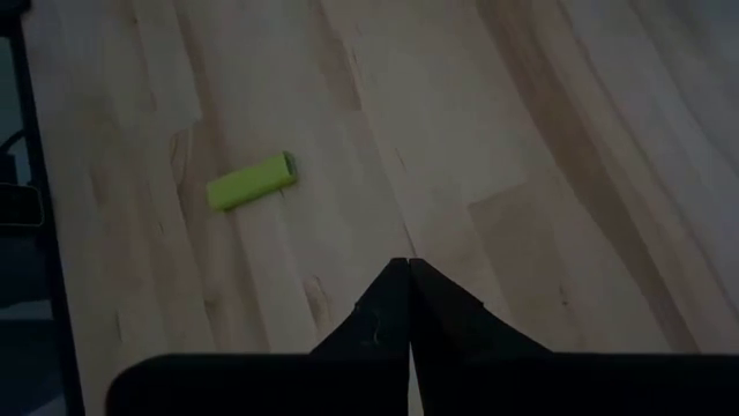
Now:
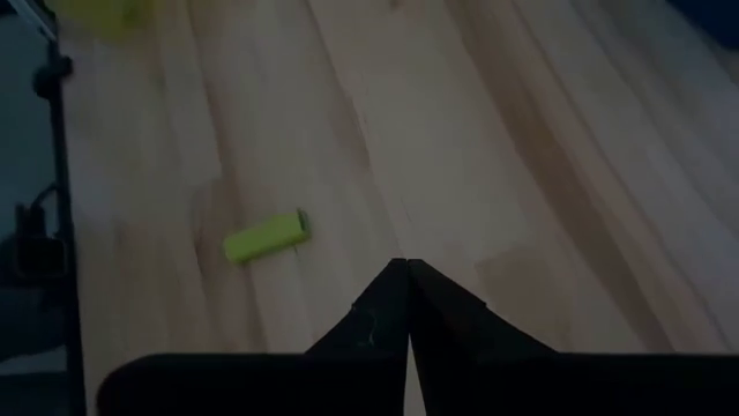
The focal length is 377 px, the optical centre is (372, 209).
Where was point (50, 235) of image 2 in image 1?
[22, 183]
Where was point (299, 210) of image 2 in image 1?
[286, 154]
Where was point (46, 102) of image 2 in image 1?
[7, 42]
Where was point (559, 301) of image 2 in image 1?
[555, 244]
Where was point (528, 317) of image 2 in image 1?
[523, 261]
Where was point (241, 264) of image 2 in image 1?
[226, 211]
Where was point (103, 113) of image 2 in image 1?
[70, 52]
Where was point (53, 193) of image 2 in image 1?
[22, 140]
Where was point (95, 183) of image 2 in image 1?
[67, 128]
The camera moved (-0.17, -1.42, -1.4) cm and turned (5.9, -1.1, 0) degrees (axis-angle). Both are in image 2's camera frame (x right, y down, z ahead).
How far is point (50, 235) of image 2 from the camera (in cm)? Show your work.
In image 1: (22, 183)
Lens distortion: small
Corrected for the turn = (22, 183) rotated by (-5.9, 1.1, 0) degrees = (36, 222)
Shift in x = 36 - 50 = -14 px
Pixels from centre = 36 - 372 = -336 px
Depth = (focal length · move right - pixels from centre · move ahead) / shift = (377 · (-0.17) - (-336) · (-1.4)) / (-14) = (-64.09 - 470.4) / (-14) = -534.49 / (-14) = 38.2 cm
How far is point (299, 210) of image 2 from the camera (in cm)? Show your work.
In image 1: (286, 154)
Lens distortion: small
Corrected for the turn = (286, 154) rotated by (-5.9, 1.1, 0) degrees = (294, 193)
Shift in y = 193 - 210 = -17 px
Pixels from centre = 193 - 209 = -16 px
Depth = (focal length · move down - pixels from centre · move ahead) / shift = (377 · (-1.42) - (-16) · (-1.4)) / (-17) = (-535.34 - 22.4) / (-17) = -557.74 / (-17) = 32.8 cm
